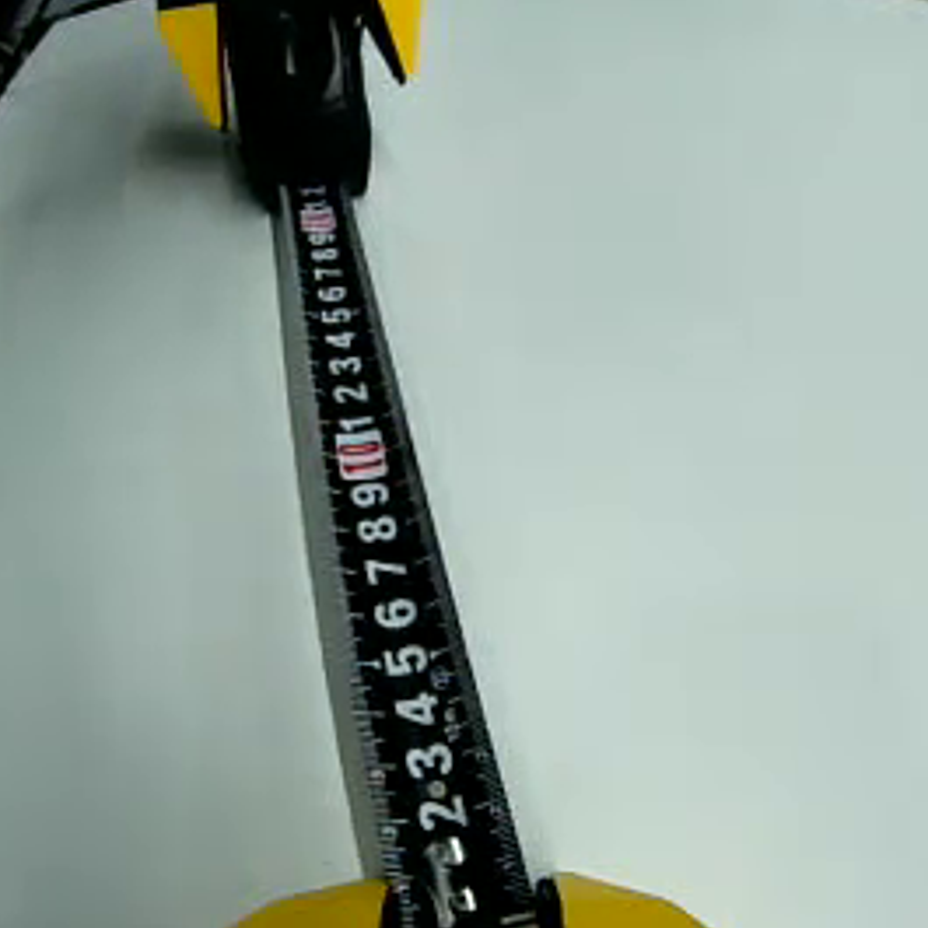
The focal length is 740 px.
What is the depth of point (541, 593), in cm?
16.0
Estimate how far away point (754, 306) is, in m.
0.21
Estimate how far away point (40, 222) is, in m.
0.24
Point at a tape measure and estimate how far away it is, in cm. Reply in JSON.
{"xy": [404, 695], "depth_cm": 13.9}
